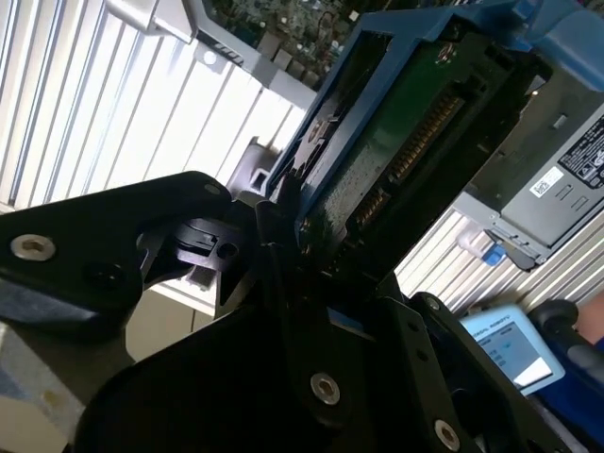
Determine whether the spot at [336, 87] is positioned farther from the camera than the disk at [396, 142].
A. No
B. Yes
B.
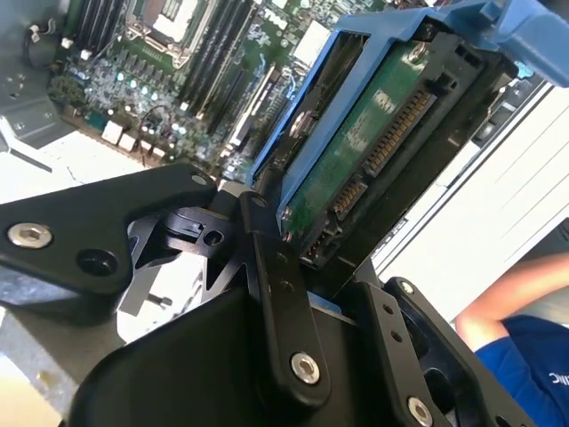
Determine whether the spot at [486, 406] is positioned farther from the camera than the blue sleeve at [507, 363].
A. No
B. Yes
A.
